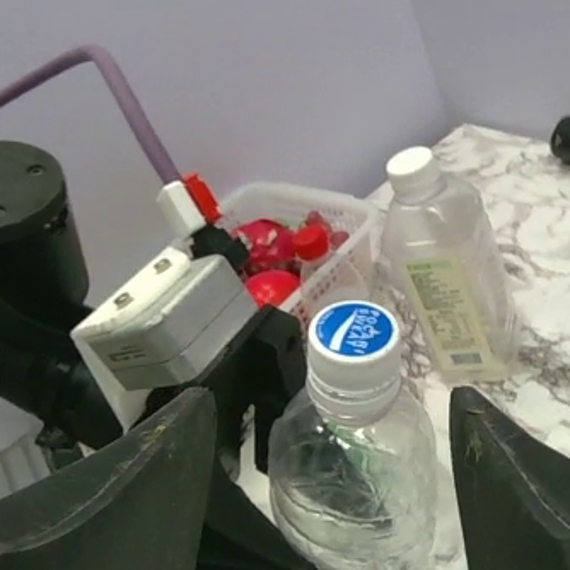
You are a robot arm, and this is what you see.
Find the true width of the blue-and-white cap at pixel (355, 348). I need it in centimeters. ~2.8 cm
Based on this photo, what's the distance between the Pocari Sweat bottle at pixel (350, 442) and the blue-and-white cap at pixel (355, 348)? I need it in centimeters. ~3.8 cm
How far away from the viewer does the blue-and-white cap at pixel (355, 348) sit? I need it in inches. ~8.0 in
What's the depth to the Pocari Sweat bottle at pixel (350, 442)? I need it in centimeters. ~22.4 cm
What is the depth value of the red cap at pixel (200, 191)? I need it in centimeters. ~23.3 cm
